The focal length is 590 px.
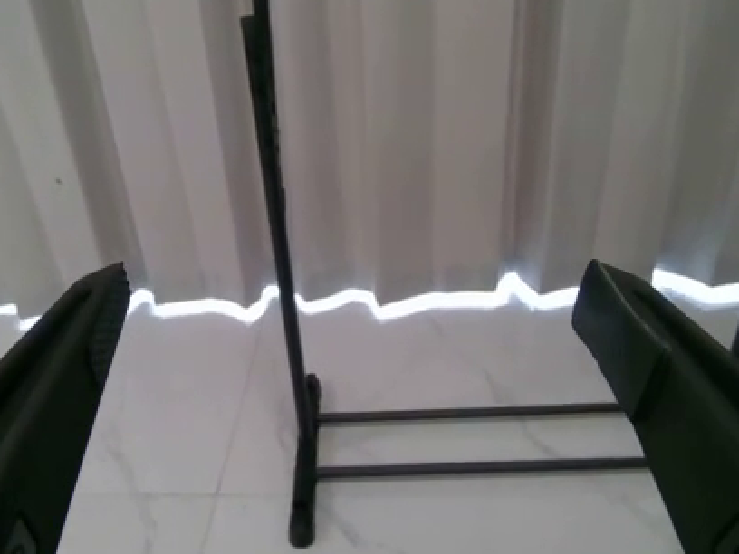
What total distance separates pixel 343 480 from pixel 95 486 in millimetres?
447

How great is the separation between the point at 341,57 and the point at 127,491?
0.959 meters

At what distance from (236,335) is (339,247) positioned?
339mm

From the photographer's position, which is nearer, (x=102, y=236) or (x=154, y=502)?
(x=154, y=502)

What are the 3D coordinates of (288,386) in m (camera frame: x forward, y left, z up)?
(1.233, 0.172, -0.233)

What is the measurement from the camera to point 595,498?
99.2 centimetres

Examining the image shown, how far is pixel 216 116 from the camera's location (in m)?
1.267

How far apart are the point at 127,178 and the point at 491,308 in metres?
0.919

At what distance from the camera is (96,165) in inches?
51.66

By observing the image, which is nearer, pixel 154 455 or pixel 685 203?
pixel 154 455

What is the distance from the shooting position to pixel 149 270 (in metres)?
1.448

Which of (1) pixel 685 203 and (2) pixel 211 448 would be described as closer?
(2) pixel 211 448

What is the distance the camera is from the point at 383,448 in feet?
3.582

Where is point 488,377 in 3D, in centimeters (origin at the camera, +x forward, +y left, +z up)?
(125.9, -24.3, -21.1)

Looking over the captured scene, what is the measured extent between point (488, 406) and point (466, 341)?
21.9 cm

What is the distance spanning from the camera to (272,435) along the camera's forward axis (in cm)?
111.1

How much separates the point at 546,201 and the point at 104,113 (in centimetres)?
102.5

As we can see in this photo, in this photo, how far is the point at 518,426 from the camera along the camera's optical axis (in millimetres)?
1139

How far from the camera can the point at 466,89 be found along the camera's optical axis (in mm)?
1301

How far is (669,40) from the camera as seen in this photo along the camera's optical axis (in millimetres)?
1264

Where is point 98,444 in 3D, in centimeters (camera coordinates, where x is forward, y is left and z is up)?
(107.8, 52.3, -32.4)
